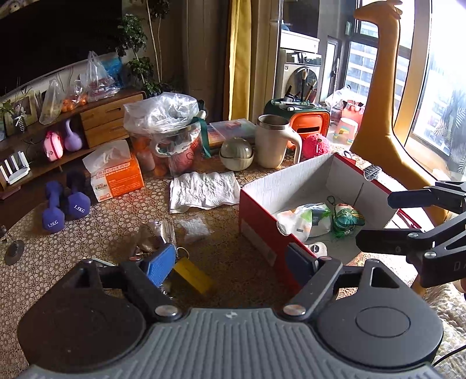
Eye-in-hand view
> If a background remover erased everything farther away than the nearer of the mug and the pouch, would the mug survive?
no
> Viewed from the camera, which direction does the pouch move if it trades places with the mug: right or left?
left
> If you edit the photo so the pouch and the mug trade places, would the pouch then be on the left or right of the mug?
left
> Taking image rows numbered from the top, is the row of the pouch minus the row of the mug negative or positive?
positive
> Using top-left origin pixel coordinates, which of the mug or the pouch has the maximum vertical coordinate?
the pouch
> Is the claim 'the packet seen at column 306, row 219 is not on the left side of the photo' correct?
yes
